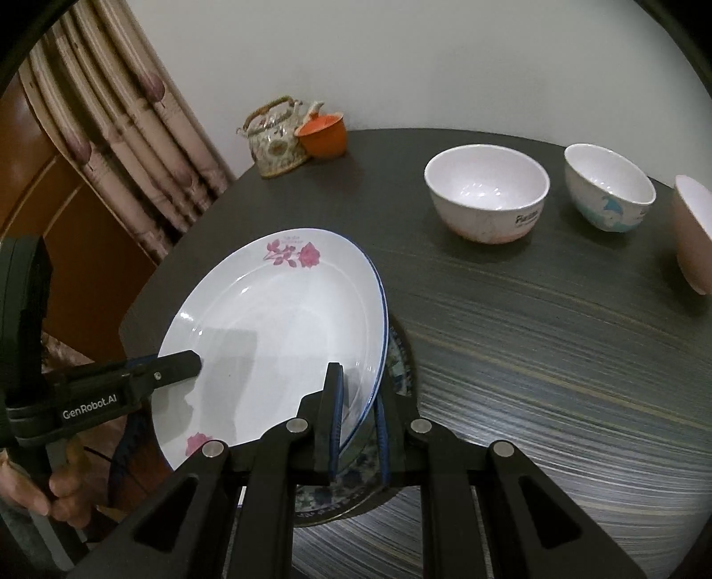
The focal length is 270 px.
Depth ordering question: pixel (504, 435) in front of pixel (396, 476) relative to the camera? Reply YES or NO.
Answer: NO
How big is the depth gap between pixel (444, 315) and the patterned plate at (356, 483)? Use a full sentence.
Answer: How much farther pixel (444, 315) is than the patterned plate at (356, 483) from the camera: 6.1 cm.
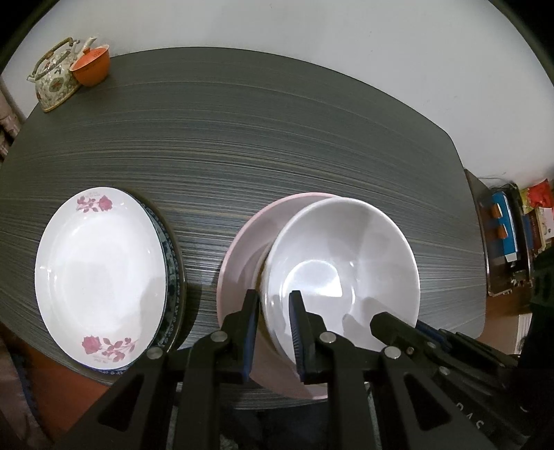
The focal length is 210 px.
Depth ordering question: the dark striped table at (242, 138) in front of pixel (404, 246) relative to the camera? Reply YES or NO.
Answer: NO
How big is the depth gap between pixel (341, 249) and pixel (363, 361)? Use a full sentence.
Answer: How much farther pixel (341, 249) is than pixel (363, 361) from the camera: 9.7 cm.
